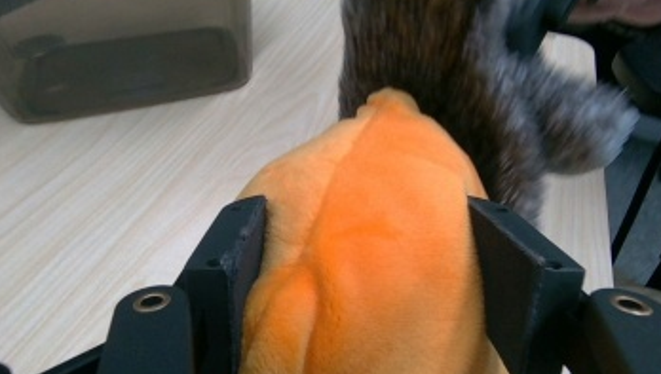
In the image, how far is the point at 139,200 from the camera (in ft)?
0.898

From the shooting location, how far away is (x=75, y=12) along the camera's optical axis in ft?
0.893

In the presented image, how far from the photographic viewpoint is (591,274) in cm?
24.8

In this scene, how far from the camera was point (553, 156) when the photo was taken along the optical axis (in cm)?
12.2

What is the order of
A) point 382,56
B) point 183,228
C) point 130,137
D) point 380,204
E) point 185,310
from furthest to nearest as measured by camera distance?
point 130,137, point 183,228, point 382,56, point 380,204, point 185,310

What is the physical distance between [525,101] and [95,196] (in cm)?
26.6

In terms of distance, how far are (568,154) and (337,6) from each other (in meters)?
0.413

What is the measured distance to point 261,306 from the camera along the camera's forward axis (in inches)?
3.20

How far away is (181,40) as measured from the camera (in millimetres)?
311

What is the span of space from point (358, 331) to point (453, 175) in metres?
0.043

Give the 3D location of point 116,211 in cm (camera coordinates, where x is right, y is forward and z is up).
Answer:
(-13.9, 26.6, -1.6)

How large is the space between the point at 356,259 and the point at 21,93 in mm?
328

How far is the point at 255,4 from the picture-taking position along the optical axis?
472 millimetres

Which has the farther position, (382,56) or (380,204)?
(382,56)

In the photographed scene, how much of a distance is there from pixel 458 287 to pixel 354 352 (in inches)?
0.99

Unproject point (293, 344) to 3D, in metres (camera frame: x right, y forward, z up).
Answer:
(-0.007, 0.075, -0.029)

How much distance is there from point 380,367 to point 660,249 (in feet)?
4.436

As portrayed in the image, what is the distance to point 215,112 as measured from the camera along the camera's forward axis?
340mm

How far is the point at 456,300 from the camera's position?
81mm

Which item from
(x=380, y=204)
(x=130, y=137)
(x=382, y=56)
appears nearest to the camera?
(x=380, y=204)

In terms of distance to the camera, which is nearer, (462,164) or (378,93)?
(462,164)

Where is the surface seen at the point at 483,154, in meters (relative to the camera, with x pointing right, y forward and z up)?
(0.046, 0.124, 0.010)

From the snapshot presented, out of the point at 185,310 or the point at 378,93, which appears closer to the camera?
the point at 185,310
